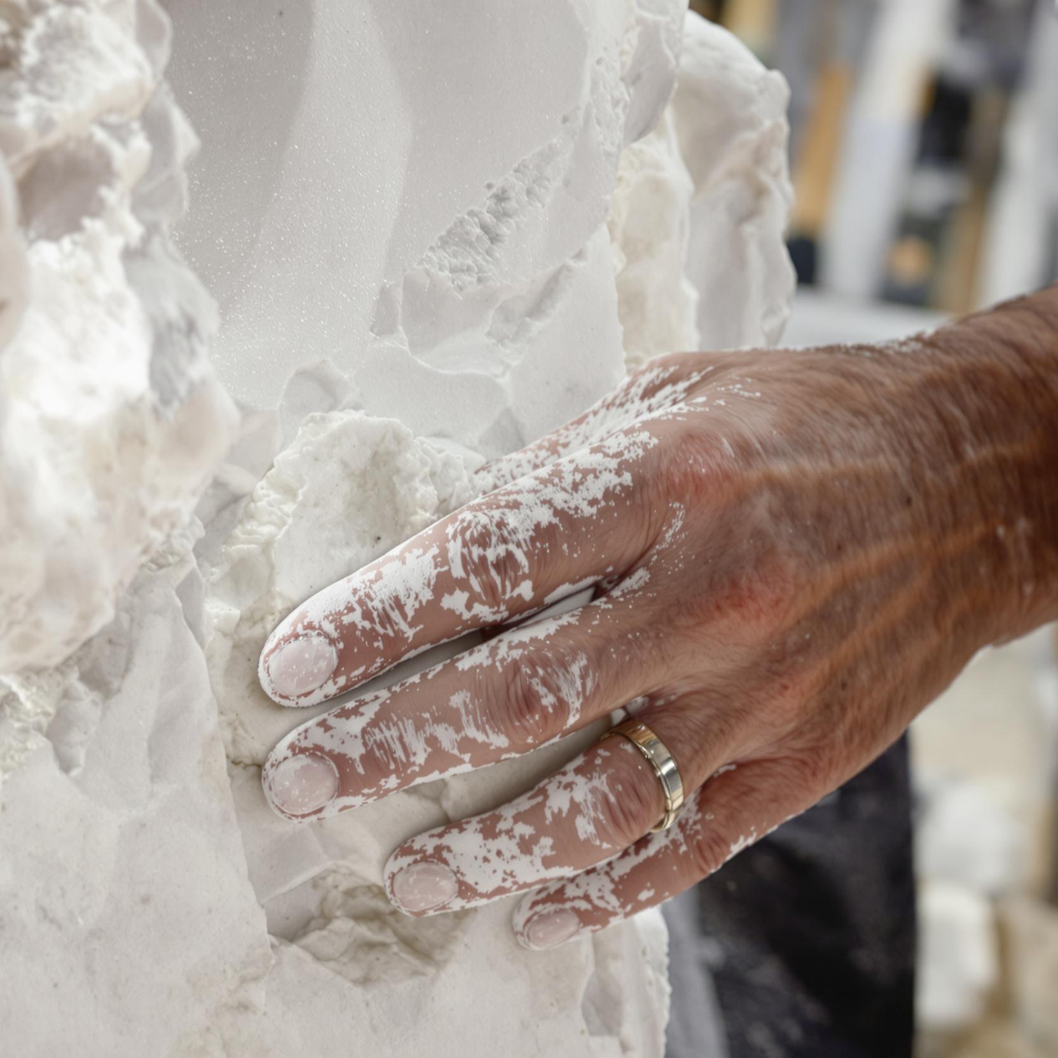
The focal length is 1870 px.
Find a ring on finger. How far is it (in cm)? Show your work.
Pixel: (659, 767)
Edges: (631, 719), (678, 817)
Apparent span = √((678 − 631)² + (817 − 719)²) = 109 px
True span ≈ 2.1 cm
Distance from the camera = focal length × true span / apparent span = 1870 × 2.1 / 109 = 36.0 cm
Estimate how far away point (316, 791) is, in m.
0.331
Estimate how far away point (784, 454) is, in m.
0.371
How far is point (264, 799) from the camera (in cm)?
34.0
